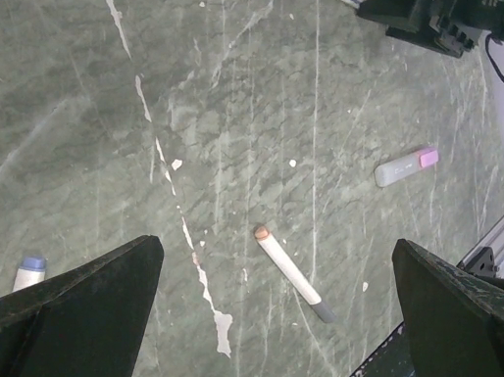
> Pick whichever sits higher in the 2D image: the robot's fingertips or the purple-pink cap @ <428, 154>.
the purple-pink cap @ <428, 154>
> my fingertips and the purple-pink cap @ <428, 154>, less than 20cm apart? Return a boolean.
false
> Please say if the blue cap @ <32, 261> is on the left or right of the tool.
left
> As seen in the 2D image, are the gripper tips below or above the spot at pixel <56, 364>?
above
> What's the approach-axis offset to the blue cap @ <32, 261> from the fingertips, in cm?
3.4cm
